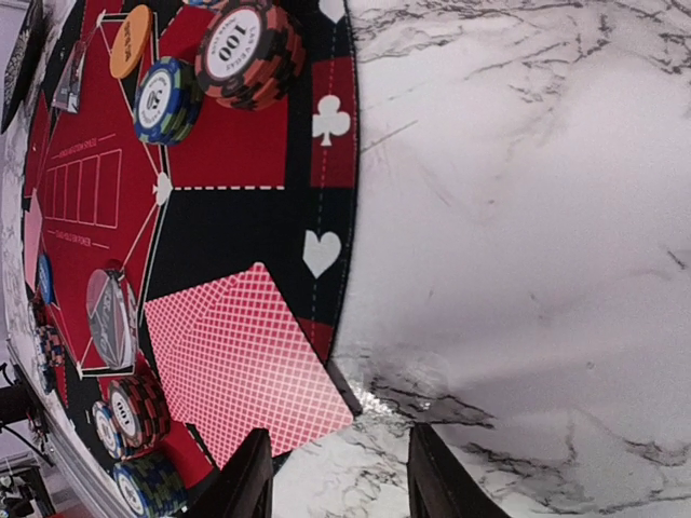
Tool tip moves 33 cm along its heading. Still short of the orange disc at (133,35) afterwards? No.
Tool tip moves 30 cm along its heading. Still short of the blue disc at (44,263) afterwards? No.
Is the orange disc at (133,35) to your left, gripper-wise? Yes.
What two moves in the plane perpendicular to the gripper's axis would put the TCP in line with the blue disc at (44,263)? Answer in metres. Left by 0.28 m, then down by 0.04 m.
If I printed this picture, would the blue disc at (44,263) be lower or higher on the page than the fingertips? Higher.
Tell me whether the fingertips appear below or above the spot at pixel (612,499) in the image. Above.
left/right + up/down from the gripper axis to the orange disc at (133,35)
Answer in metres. Left by 0.12 m, then up by 0.13 m.
